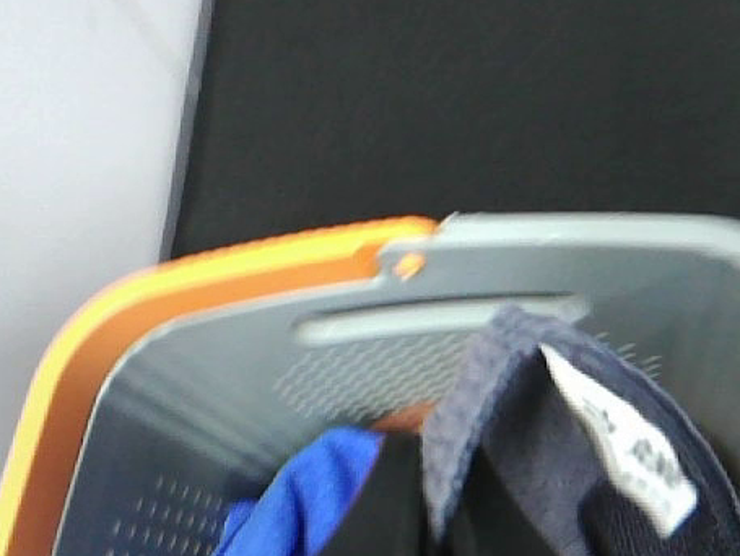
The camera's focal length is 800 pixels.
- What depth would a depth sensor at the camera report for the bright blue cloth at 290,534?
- 35.8 centimeters
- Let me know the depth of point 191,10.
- 73.9 centimeters
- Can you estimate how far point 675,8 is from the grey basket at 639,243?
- 32.6 centimeters
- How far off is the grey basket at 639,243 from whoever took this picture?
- 26.8 centimeters
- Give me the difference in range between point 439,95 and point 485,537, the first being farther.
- 47.1 centimeters
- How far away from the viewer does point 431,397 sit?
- 37.4 centimeters
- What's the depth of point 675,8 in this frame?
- 52.5 centimeters
